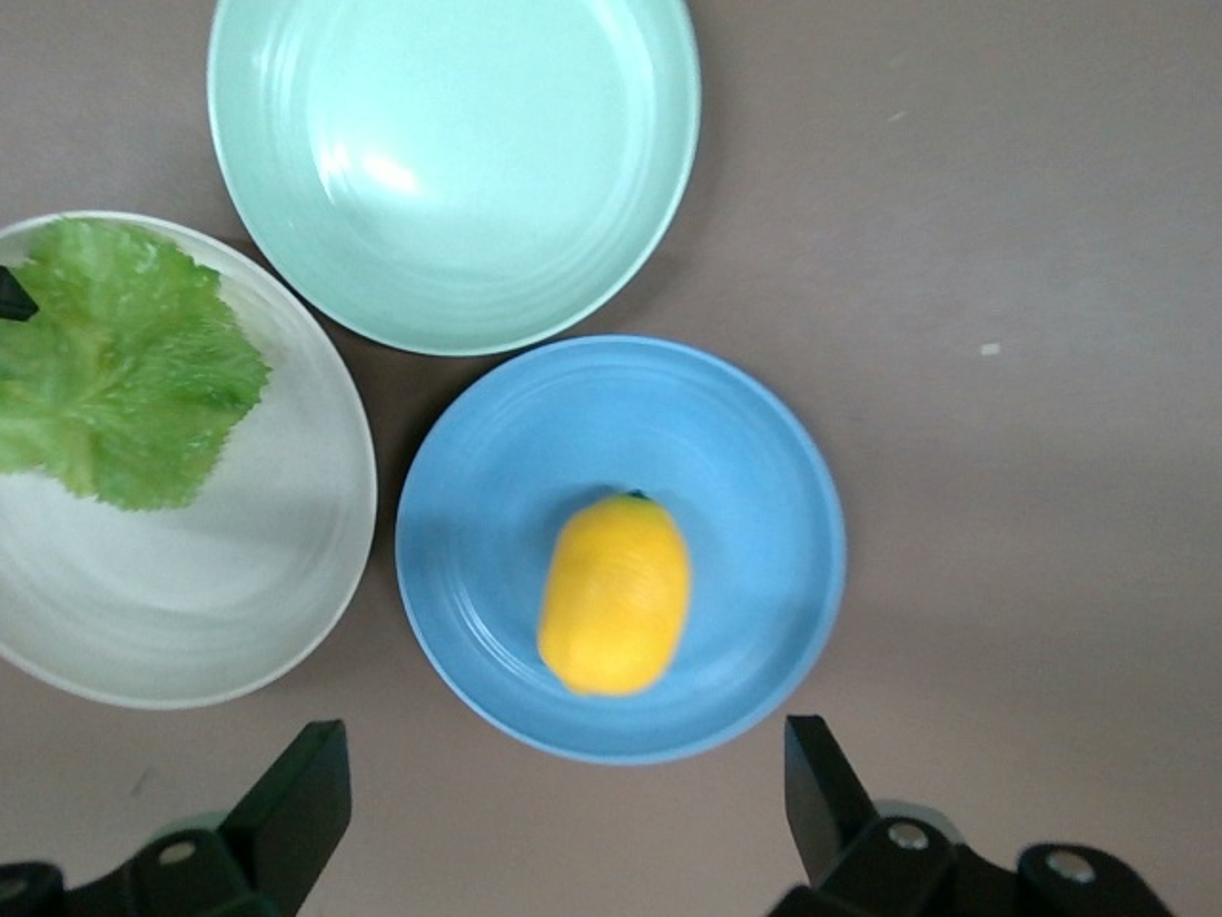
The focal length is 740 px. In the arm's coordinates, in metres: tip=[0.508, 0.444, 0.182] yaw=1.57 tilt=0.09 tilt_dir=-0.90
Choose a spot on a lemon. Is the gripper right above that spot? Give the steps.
Lemon: at (617, 593)
Going straight down, the gripper lands at: (610, 550)
Error right in the image ≈ 0.003 m
Error up in the image ≈ -0.016 m
Image right, in the arm's axes = (cos(yaw), sin(yaw)) = (cos(1.57), sin(1.57)) = (0.001, 1.000)
Image up, in the arm's axes = (-sin(yaw), cos(yaw)) = (-1.000, 0.001)
Move = error right · image right + error up · image up = 0.003 · (0.001, 1.000) + (-0.016) · (-1.000, 0.001) = (0.016, 0.003) m
Goal = tip + move = (0.508, 0.444) + (0.016, 0.003) = (0.524, 0.447) m
Distance to move = √(0.016² + 0.003²) = 0.016 m
Lined up (within 0.02 m)? 0.016 < 0.02, so yes
